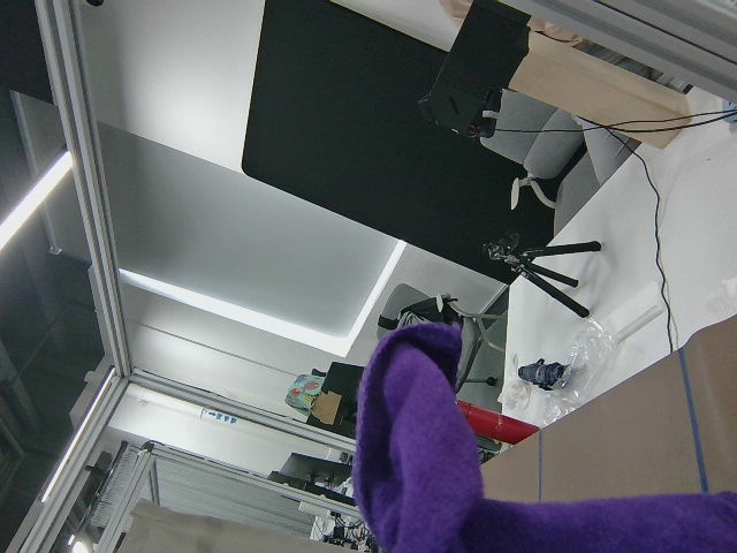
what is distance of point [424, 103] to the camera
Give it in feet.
4.2 feet.
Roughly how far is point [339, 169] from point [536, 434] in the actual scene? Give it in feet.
7.3 feet.
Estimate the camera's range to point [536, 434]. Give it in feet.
3.7 feet.
